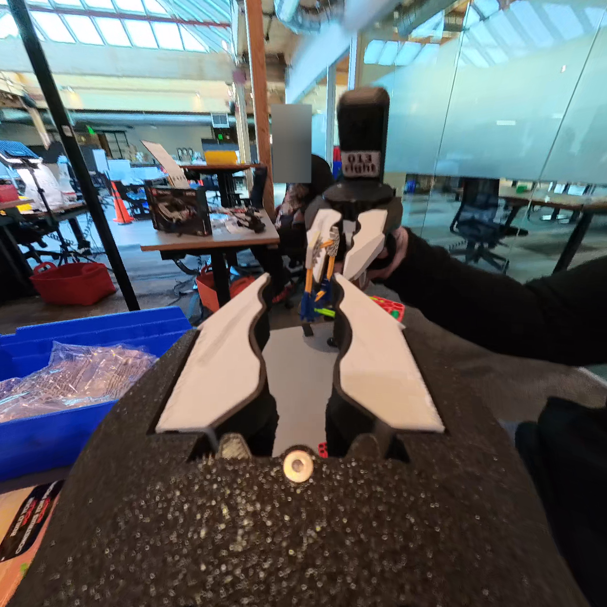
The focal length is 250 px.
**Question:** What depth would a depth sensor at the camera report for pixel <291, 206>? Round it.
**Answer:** 1.8 meters

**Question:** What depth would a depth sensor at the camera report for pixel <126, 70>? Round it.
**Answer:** 4.9 meters

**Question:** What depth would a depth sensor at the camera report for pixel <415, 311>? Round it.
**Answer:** 2.0 meters

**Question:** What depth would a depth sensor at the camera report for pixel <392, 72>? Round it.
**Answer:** 2.7 meters

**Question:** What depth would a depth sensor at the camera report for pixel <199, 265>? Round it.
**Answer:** 2.7 meters

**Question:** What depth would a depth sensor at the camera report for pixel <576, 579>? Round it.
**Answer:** 0.3 meters

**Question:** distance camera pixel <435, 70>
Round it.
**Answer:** 2.1 meters

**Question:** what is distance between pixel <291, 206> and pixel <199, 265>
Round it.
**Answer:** 1.4 meters

